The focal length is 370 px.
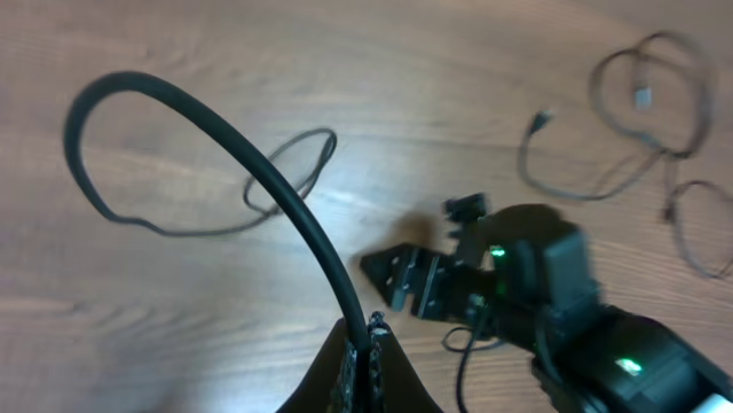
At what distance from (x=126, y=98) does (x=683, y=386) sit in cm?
54.1

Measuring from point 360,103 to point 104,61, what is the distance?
0.289m

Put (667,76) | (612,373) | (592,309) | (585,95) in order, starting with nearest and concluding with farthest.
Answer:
(612,373) → (592,309) → (585,95) → (667,76)

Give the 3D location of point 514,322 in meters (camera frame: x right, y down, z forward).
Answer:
(0.119, 0.094, 0.300)

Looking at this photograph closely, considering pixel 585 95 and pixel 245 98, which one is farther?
pixel 585 95

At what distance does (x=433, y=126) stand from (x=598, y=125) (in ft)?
0.945

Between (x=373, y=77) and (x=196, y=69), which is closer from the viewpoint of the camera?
(x=196, y=69)

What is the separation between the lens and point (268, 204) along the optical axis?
1.437 ft

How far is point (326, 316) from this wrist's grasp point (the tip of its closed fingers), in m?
0.368

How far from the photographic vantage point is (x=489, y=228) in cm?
28.7

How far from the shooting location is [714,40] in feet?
2.215

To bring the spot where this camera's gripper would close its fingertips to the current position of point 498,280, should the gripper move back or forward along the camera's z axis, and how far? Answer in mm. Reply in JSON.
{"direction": "forward", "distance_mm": 201}

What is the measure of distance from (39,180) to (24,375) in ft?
0.632

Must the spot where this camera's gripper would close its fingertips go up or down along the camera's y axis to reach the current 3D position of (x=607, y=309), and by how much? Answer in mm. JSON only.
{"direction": "down", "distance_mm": 46}

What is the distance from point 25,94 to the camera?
1.246 ft

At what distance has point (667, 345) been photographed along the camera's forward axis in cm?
23.7

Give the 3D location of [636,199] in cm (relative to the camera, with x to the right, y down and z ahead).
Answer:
(43.3, -1.3, 59.4)

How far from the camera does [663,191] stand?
2.008ft

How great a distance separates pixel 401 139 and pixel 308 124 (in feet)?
0.400

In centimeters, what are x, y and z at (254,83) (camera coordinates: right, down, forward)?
(-13.5, -14.8, 44.4)

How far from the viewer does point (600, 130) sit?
584 millimetres

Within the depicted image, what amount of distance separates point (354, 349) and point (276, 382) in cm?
39.9

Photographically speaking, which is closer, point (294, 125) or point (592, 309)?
point (592, 309)

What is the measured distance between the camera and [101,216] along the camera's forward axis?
390mm

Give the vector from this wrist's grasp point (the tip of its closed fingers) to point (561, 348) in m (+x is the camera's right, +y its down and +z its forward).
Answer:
(0.140, 0.067, 0.169)

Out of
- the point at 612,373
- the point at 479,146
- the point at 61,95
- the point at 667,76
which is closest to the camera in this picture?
the point at 612,373

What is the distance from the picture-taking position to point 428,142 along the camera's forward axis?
1.641ft
